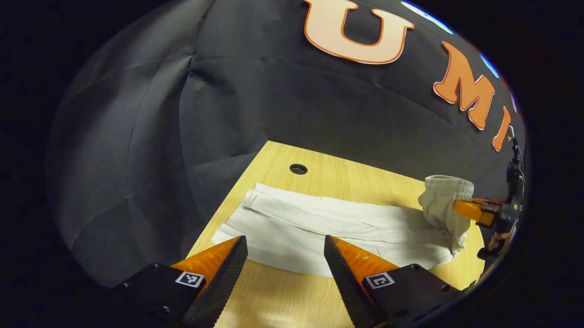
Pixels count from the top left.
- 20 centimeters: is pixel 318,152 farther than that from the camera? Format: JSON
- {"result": true}
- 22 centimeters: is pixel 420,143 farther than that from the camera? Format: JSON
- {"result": true}
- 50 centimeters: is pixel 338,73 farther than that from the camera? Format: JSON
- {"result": false}
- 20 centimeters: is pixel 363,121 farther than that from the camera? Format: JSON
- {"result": true}
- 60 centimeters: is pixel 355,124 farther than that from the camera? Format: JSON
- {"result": false}
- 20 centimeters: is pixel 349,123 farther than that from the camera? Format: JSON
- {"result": true}
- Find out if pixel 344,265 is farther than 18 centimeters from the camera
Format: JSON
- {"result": false}
